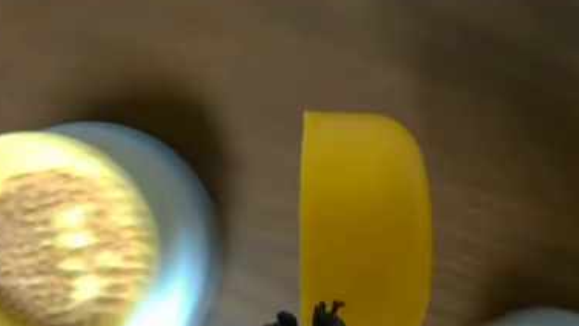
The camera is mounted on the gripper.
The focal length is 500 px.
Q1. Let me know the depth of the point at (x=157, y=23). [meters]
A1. Estimated at 0.324 m.

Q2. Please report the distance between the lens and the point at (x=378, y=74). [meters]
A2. I'd estimate 0.324 m.

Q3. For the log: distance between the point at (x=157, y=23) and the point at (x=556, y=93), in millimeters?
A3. Around 264 mm.

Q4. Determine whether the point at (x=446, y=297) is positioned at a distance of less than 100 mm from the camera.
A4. nope

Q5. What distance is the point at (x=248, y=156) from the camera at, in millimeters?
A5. Maybe 317 mm.

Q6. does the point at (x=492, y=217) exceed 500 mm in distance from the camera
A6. nope

